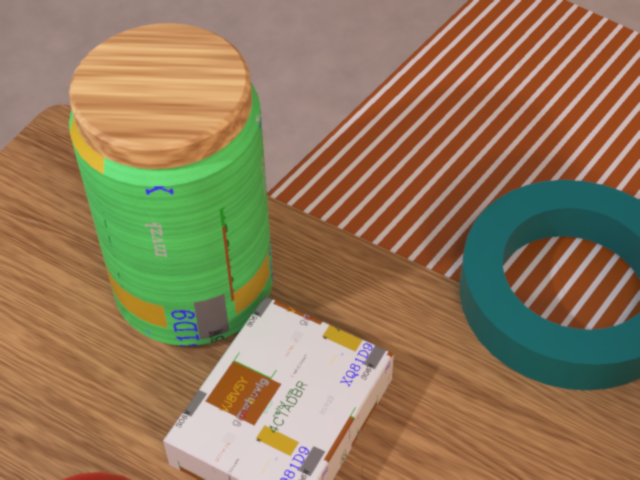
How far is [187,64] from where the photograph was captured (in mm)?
477

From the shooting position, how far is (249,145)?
47.6 cm

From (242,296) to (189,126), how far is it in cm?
11.6

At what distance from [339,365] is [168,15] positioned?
161.7cm

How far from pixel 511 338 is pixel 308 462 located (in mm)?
117

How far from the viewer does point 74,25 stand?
80.02 inches

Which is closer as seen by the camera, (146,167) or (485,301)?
(146,167)

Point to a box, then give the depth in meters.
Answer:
(280, 401), 0.514 meters

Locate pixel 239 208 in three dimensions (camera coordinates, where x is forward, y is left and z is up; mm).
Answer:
(495, 36, 14)

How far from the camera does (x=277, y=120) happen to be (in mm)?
1879

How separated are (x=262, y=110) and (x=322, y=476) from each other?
1.439 m

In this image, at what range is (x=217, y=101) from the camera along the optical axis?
1.518 feet

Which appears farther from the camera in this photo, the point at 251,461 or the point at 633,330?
the point at 633,330

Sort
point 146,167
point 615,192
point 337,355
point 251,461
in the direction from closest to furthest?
point 146,167 < point 251,461 < point 337,355 < point 615,192

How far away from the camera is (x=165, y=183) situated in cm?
46.1

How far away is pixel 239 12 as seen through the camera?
2049mm

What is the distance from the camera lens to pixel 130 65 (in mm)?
477

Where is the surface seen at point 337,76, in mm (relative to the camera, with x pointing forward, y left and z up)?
(1943, -30, 284)
